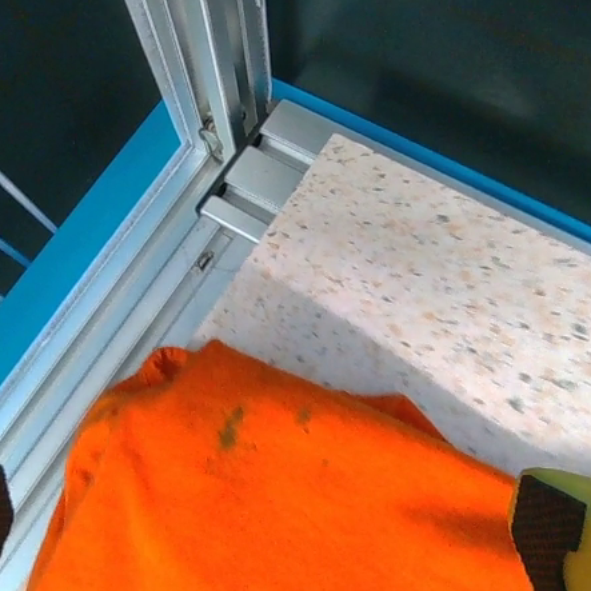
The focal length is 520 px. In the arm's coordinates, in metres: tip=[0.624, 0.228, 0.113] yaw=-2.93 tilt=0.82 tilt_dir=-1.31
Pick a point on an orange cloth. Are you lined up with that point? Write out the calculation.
Orange cloth: at (238, 491)
Going straight down, the gripper lands at: (267, 493)
Error right in the picture ≈ -0.008 m
Error up in the picture ≈ 0.001 m
Picture right, in the arm's axes = (cos(yaw), sin(yaw)) = (cos(-2.93), sin(-2.93)) = (-0.978, -0.210)
Picture up, in the arm's axes = (-sin(yaw), cos(yaw)) = (0.210, -0.978)
Move = error right * picture right + error up * picture up = -0.008 * (-0.978, -0.210) + 0.001 * (0.210, -0.978) = (0.008, 0.001) m
Target = tip + move = (0.624, 0.228) + (0.008, 0.001) = (0.632, 0.229) m
Distance to move = sqrt(0.008^2 + 0.001^2) = 0.008 m
Lined up (within 0.02 m)? 0.008 < 0.02, so yes
